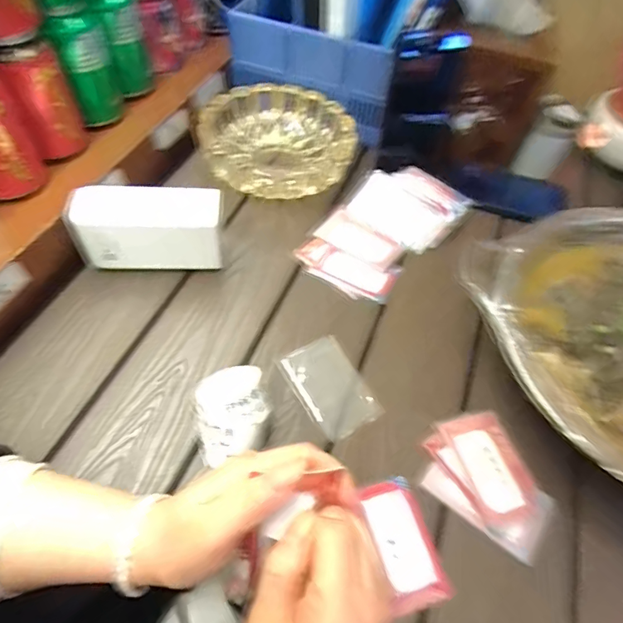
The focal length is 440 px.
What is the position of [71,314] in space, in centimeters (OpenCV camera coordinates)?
(-23.2, 0.3, 42.4)

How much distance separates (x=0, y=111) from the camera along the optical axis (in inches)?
14.68

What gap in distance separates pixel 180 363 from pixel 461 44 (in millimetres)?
452

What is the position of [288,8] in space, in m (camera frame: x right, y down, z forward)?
(-0.028, -0.373, 0.540)

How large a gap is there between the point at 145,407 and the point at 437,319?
0.290 m

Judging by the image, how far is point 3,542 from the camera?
0.252m

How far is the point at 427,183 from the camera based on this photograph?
1.815ft

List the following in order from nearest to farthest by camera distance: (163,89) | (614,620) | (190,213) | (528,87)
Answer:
(614,620)
(190,213)
(528,87)
(163,89)

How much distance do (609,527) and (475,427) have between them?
4.73 inches

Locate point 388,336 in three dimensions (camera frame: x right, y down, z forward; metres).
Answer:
(0.078, 0.025, 0.441)

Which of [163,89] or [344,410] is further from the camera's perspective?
[163,89]

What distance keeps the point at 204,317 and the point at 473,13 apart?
0.462 metres

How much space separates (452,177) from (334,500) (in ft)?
1.646

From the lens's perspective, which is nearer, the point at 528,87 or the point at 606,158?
the point at 528,87

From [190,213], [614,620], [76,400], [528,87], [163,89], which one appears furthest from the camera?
[163,89]

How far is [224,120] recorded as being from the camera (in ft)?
1.871

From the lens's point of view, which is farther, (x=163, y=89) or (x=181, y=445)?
(x=163, y=89)

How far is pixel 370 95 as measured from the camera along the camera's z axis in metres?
0.548

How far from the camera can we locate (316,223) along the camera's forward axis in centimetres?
52.0

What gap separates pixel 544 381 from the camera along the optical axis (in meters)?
0.334

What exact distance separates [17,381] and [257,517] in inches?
10.83

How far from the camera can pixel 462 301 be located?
1.485 ft

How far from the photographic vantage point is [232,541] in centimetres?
22.8
